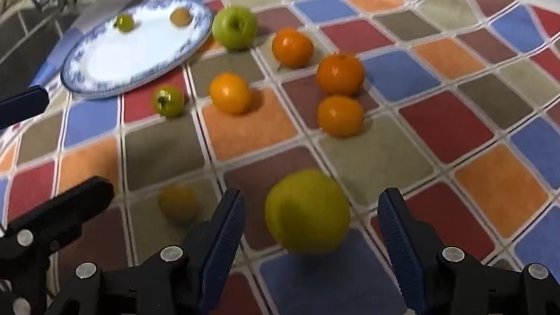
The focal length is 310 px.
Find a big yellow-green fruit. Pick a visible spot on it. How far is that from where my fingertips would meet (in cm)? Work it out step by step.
Where the fingertips would meet: pixel (314, 196), depth ≈ 12.9 cm
Big yellow-green fruit: pixel (306, 210), depth ≈ 15.4 cm
Ahead = object depth - fingertip depth = 15.4 - 12.9 = 2.5 cm
Right of the fingertips ≈ -0.4 cm
Down from the fingertips ≈ 1.5 cm
Straight-line distance = √(ahead² + right² + down²) = √(2.5² + (-0.4)² + 1.5²) = 2.9 cm
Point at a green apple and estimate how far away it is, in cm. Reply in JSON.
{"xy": [233, 24], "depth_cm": 30.1}
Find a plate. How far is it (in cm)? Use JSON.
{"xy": [109, 62], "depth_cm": 32.3}
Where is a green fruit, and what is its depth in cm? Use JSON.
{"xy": [167, 100], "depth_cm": 24.3}
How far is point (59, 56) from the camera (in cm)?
36.2
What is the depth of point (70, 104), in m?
0.272
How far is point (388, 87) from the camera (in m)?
0.285
